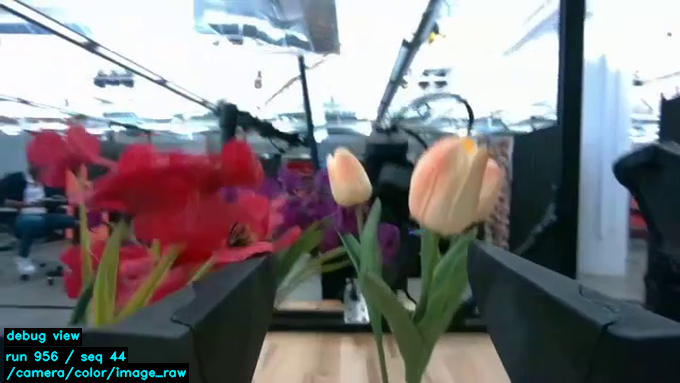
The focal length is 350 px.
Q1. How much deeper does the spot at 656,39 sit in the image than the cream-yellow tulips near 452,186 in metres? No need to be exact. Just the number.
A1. 3.2

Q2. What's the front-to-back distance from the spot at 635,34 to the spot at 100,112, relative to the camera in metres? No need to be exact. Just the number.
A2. 0.8

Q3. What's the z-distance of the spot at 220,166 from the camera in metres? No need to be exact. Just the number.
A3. 0.1

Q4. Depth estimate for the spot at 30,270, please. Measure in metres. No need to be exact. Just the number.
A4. 3.7

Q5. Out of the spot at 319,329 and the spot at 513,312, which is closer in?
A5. spot at 513,312

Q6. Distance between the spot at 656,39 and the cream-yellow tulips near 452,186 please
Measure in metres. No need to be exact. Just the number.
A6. 4.6

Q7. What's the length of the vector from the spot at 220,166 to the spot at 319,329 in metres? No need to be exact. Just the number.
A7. 0.7

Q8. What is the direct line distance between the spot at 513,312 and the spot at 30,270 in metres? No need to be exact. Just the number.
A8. 5.1

